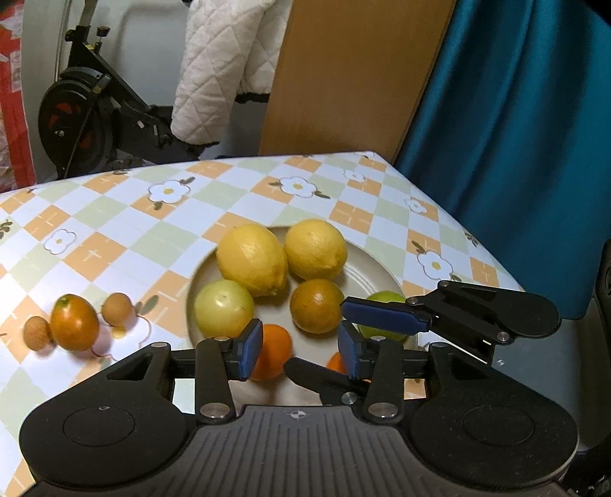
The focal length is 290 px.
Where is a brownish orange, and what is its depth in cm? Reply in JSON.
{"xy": [315, 306], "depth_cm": 21.0}
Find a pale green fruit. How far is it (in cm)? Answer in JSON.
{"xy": [223, 308], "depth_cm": 18.8}
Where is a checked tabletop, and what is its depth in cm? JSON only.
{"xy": [115, 222], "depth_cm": 27.4}
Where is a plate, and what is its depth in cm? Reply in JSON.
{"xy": [376, 273], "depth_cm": 27.7}
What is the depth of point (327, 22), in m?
0.406
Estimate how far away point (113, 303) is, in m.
0.186
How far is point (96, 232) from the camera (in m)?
0.257
